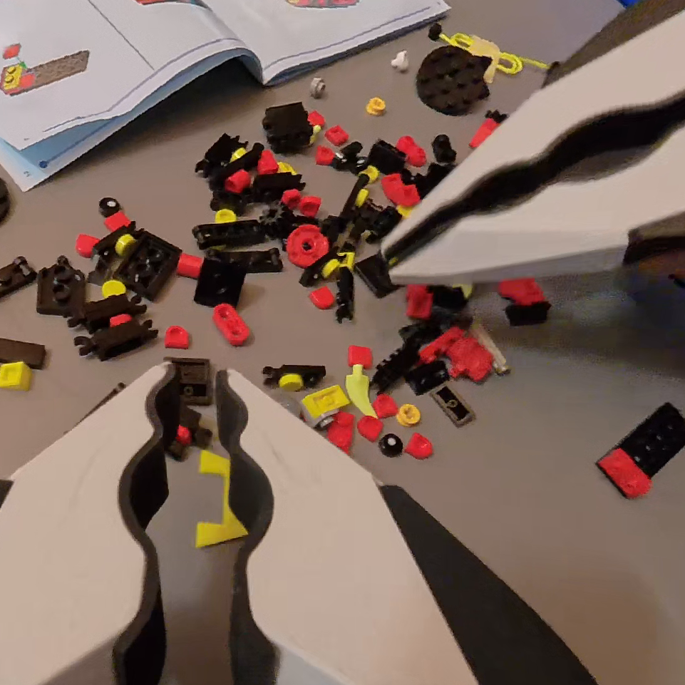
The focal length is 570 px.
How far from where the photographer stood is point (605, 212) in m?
0.185

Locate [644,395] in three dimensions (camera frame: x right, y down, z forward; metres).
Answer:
(0.117, 0.026, 0.267)

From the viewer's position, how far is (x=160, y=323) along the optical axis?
19.8 centimetres

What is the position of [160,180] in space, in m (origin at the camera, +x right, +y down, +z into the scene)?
(-0.074, -0.063, 0.231)

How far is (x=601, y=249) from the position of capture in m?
0.184

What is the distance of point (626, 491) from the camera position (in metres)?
0.231

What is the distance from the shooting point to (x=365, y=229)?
9.86 inches

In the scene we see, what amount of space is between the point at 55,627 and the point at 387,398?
162 millimetres

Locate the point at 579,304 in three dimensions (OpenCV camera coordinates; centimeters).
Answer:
(9.6, -1.2, 28.2)

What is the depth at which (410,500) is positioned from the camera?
0.095 m

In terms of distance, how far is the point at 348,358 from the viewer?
0.221 meters

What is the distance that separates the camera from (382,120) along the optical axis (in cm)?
29.9

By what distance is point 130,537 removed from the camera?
76mm
